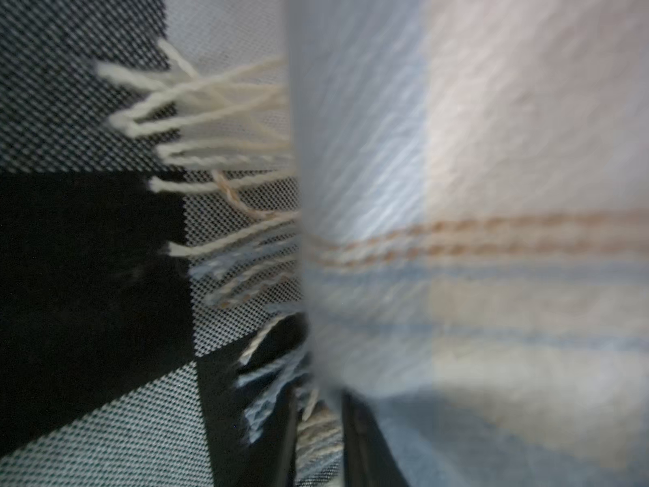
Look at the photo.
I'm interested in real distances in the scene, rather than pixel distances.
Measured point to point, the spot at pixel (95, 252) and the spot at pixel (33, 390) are 4 centimetres apart.
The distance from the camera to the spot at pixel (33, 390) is 8 centimetres.
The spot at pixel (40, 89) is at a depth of 7 centimetres.
